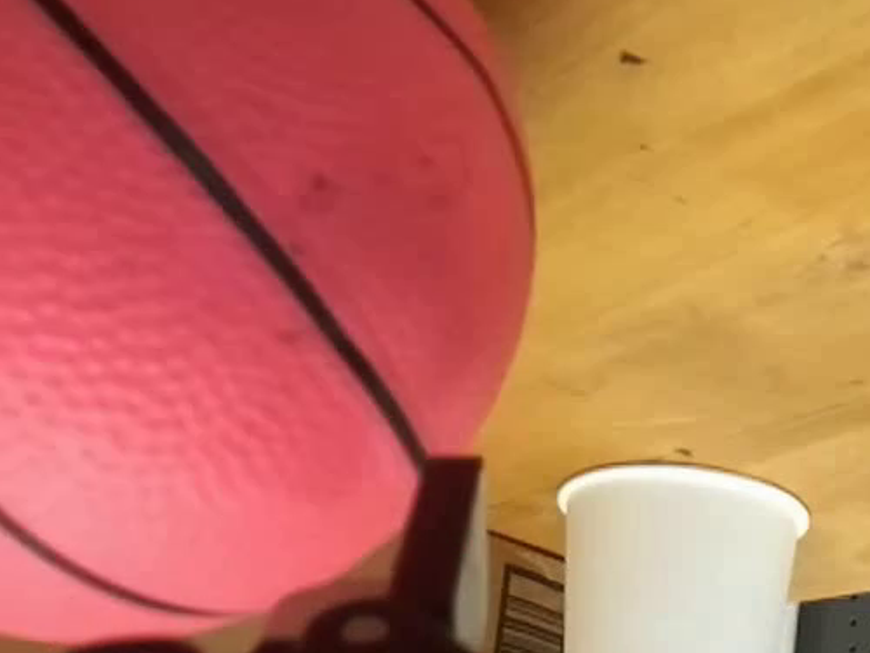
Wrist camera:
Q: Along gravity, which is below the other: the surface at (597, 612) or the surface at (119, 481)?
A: surface at (597, 612)
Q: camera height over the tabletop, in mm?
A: 147
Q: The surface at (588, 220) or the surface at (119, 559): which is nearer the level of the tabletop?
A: surface at (588, 220)
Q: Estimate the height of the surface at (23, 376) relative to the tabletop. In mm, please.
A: 99
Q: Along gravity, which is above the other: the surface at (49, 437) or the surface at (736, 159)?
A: surface at (49, 437)
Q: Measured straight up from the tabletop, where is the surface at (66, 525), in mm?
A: 111
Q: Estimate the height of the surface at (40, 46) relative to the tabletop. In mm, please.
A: 66
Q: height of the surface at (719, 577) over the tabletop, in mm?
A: 32
